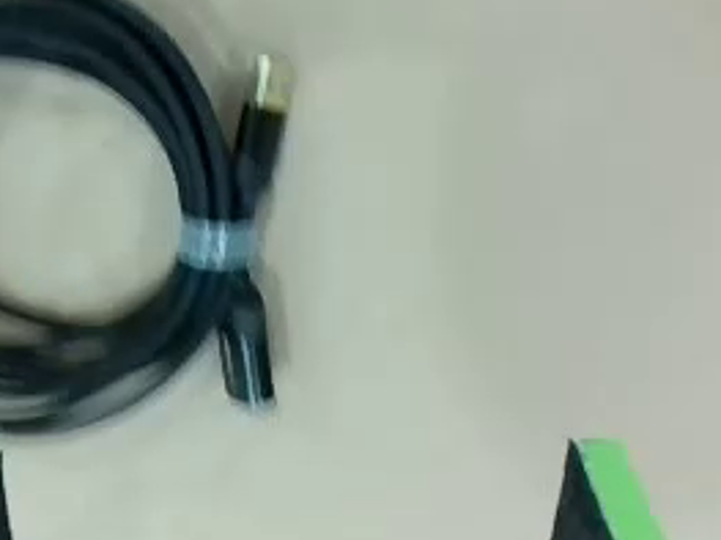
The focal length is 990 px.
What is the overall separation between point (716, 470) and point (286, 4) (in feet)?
0.605

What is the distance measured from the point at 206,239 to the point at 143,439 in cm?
7.6

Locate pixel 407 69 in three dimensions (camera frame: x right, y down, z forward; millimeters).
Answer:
(12, -51, 248)

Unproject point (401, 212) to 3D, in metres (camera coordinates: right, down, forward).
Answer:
(0.011, -0.015, 0.261)

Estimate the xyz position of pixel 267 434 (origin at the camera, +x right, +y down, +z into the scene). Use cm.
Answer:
(-2.7, 4.8, 28.5)

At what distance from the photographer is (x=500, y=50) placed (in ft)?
0.806

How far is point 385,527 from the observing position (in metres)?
0.294

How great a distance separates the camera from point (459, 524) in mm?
292

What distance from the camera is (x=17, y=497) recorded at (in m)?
0.297

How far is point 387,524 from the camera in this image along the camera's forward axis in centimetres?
29.3

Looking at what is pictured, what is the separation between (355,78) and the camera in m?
0.249

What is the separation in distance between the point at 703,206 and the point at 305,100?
11.0 centimetres

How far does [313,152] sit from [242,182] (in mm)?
22

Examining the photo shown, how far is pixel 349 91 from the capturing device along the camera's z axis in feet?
0.822

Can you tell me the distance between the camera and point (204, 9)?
245 millimetres

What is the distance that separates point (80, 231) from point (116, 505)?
3.52 inches

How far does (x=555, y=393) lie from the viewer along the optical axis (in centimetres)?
27.6

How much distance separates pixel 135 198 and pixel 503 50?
10.5 cm
